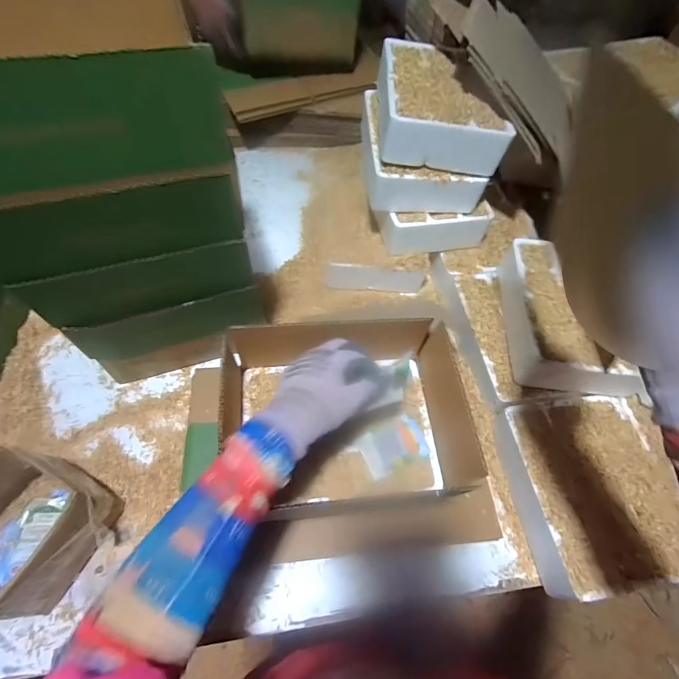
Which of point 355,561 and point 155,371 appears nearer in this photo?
point 355,561

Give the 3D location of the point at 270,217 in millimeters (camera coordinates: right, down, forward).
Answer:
(-150, -268, 847)

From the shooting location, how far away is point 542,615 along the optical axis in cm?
107.4

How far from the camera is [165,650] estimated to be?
249 millimetres

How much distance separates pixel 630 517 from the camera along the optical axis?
0.51 metres

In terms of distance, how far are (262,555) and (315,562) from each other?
0.07 meters

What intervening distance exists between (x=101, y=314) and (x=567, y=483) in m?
0.64

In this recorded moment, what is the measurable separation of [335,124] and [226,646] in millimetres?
1353

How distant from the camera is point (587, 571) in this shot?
461 mm

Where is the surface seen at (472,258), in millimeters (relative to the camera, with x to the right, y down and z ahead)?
(243, -148, 705)

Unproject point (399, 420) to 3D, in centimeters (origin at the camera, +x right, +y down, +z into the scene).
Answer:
(7.7, 10.3, 49.4)

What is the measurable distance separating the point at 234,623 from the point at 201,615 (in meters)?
0.26

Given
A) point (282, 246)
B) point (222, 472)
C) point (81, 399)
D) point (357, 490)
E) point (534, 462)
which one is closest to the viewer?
point (222, 472)

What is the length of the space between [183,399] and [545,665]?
1.16 m

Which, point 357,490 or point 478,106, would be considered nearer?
point 357,490

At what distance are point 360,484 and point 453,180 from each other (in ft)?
1.55

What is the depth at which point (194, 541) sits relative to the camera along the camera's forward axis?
0.27 meters

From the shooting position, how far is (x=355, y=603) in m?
0.49

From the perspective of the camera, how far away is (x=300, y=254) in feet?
2.57

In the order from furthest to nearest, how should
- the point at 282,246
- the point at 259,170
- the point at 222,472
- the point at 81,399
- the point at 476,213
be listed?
1. the point at 259,170
2. the point at 282,246
3. the point at 476,213
4. the point at 81,399
5. the point at 222,472

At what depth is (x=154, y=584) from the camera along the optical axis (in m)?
0.25

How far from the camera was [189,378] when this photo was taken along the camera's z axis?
0.63 meters

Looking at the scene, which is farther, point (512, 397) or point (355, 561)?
point (512, 397)
